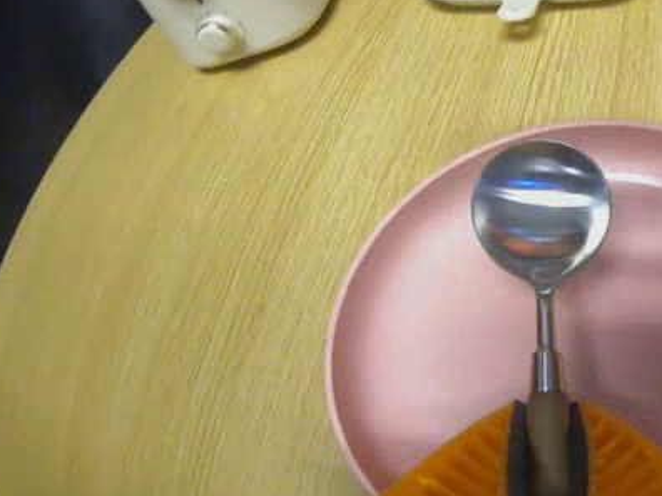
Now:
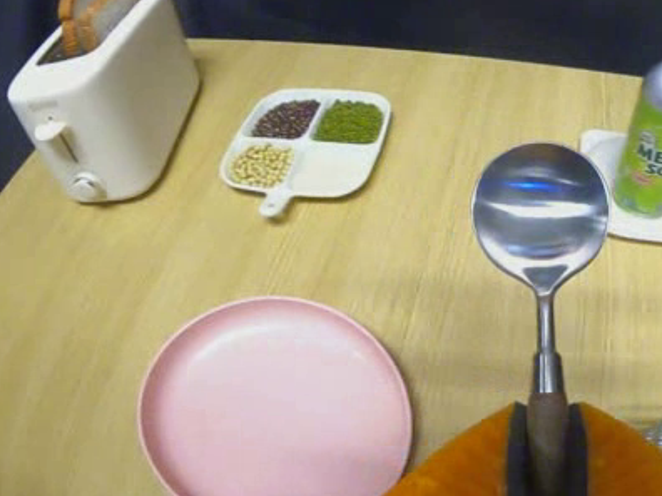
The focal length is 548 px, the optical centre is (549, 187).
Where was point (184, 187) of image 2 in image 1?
[363, 22]
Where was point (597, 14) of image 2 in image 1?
out of view
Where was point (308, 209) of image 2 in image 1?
[564, 18]
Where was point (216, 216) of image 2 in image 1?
[420, 46]
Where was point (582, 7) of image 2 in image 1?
out of view
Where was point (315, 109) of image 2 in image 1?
out of view
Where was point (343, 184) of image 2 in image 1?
out of view
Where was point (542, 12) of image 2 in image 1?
out of view
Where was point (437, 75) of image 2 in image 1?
out of view
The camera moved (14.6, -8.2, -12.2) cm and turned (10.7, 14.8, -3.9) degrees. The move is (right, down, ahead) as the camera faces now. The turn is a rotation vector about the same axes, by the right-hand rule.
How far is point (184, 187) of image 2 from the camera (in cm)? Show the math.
In image 1: (363, 22)
Lens distortion: too large to triangulate
Depth by eye ≈ 45.5 cm
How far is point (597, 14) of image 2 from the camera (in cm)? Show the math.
In image 1: out of view, so can't triangulate
Depth by eye ≈ 66.6 cm
